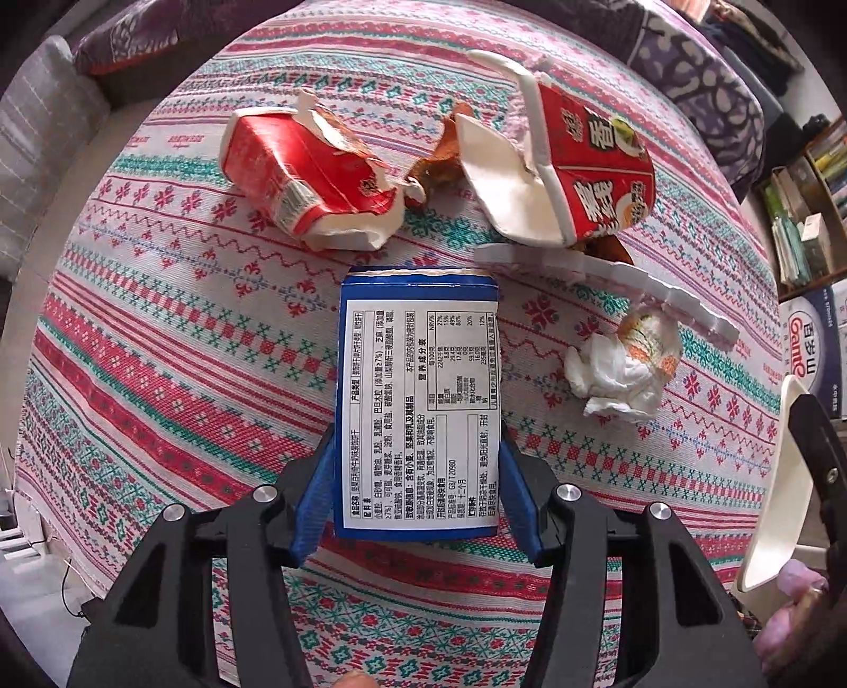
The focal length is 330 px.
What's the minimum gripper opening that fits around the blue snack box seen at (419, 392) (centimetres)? ~5.5 cm.
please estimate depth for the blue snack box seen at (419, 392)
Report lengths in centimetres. ~10.7 cm.
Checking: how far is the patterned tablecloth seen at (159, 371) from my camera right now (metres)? ~0.123 m.
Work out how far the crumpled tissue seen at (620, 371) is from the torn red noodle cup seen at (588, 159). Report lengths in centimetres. ~8.1 cm.
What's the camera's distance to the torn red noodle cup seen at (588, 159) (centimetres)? ~9.3 cm.
